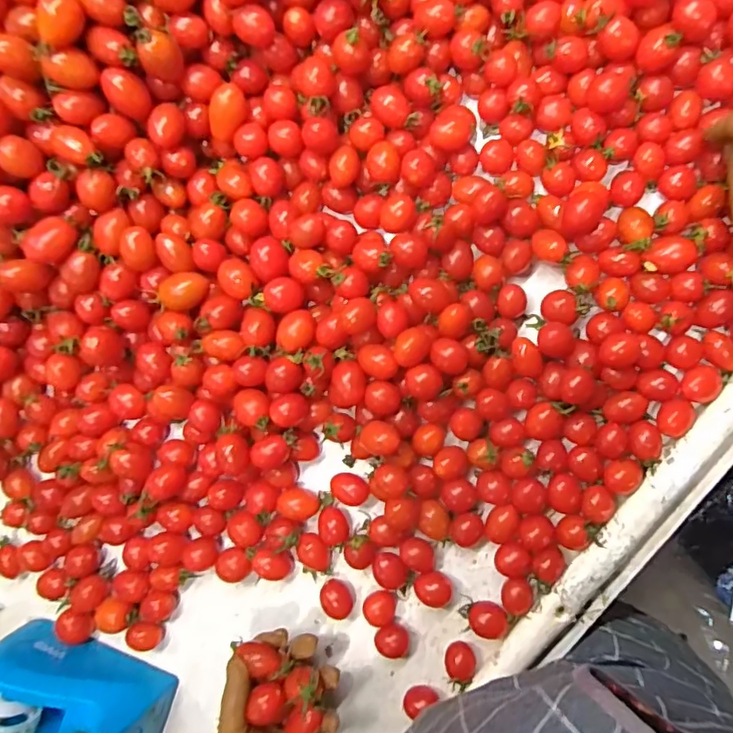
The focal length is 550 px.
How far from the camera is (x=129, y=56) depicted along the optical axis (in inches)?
15.74

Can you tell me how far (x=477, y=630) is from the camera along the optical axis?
1.334 feet

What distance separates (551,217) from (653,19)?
0.520ft

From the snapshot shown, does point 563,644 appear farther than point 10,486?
No

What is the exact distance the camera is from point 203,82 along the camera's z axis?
16.96 inches

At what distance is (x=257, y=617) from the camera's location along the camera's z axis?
0.468 m

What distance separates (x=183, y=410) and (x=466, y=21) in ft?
1.213

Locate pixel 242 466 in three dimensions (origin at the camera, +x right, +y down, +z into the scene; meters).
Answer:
(-0.092, 0.077, 0.436)

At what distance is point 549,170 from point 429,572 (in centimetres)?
32.0

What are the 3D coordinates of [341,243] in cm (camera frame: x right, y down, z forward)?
(-1.7, -9.4, 42.5)

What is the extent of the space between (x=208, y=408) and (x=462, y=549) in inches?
8.98

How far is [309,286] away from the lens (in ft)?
1.416

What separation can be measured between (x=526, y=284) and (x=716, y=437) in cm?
17.6

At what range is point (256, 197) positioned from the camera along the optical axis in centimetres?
44.8

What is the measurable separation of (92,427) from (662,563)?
3.770 feet

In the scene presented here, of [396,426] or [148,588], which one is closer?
[396,426]

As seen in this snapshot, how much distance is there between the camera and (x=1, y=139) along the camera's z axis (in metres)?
0.420

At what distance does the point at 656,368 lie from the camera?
38.3 centimetres

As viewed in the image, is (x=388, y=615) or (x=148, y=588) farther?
(x=148, y=588)

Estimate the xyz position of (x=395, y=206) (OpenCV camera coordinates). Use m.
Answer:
(0.024, -0.121, 0.418)

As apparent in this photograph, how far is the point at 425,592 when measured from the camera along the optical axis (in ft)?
1.377
